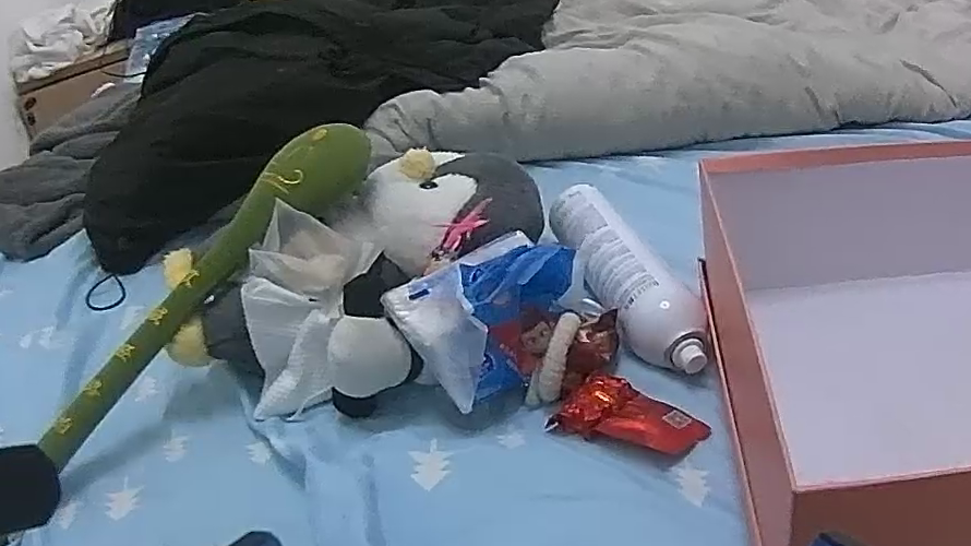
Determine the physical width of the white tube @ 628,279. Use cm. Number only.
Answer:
5.2
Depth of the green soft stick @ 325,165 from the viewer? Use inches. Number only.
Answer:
23.5
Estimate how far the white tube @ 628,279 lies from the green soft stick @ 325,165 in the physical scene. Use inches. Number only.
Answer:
9.7
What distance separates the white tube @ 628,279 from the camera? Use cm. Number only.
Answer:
58.8
